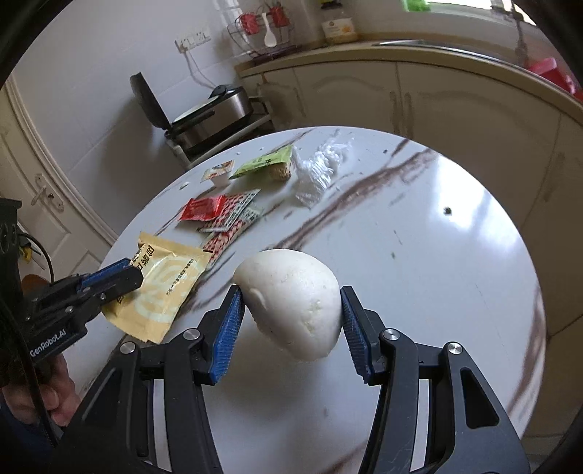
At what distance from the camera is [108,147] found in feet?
2.629

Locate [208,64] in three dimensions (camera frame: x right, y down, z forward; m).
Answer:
(-0.417, -0.907, 0.879)

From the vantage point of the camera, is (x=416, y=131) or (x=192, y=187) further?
(x=416, y=131)

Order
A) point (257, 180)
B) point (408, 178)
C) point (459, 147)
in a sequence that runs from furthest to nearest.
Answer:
point (459, 147) > point (257, 180) > point (408, 178)

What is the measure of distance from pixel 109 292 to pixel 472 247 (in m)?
0.296

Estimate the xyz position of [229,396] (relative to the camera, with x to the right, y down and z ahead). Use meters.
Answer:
(-0.042, 0.116, 0.128)

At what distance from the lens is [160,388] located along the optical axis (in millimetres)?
141

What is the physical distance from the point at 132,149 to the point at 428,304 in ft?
4.166

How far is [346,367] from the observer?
0.121 m

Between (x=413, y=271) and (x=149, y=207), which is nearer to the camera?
(x=413, y=271)

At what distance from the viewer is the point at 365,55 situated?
1.473 ft

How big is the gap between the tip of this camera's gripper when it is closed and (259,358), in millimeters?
57

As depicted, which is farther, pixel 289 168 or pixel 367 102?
pixel 367 102

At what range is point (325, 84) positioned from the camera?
0.650 meters

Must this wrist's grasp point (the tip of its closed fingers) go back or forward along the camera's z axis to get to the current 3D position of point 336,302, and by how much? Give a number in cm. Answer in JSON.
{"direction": "back", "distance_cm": 2.3}

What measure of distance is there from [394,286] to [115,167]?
127.2 cm

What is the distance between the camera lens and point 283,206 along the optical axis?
23.8 cm

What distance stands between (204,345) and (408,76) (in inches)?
25.74

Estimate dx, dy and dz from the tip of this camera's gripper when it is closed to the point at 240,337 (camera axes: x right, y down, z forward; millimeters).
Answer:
(-37, 42, 29)

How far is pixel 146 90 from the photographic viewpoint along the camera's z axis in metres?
0.604

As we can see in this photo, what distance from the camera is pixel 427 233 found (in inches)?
6.26

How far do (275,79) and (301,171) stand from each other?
853 millimetres

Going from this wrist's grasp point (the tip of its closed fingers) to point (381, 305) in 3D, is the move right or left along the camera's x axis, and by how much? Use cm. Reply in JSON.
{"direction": "right", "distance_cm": 6.4}

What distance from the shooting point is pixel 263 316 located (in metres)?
0.104

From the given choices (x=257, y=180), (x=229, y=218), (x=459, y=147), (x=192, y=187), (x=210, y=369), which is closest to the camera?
(x=210, y=369)

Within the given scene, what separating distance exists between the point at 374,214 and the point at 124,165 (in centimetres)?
121.4

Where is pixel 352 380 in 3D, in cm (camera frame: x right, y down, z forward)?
(4.1, 8.9, 11.3)
